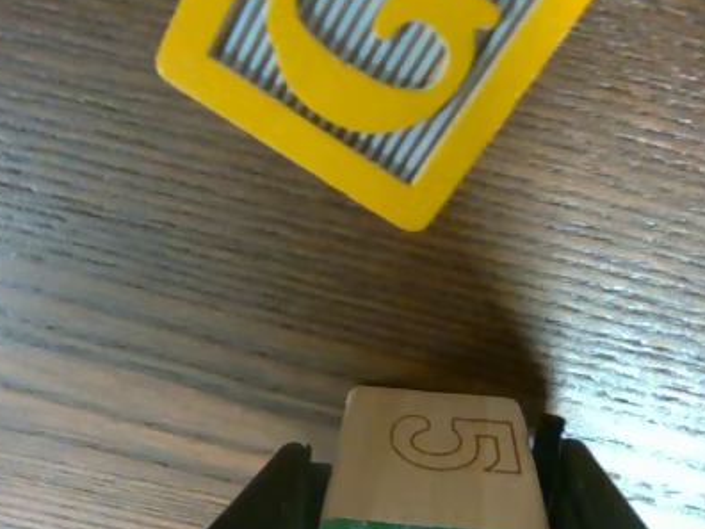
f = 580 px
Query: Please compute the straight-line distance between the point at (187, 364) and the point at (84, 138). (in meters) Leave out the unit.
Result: 0.04
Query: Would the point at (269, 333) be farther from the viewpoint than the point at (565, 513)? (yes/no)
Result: Yes.
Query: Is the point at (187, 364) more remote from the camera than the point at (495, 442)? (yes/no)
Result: Yes.
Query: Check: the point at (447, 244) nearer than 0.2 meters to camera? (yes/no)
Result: Yes.
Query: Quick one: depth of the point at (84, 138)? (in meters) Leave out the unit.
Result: 0.09
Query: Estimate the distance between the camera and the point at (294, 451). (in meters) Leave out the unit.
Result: 0.09
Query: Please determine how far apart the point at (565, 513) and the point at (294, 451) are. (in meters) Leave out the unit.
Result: 0.04
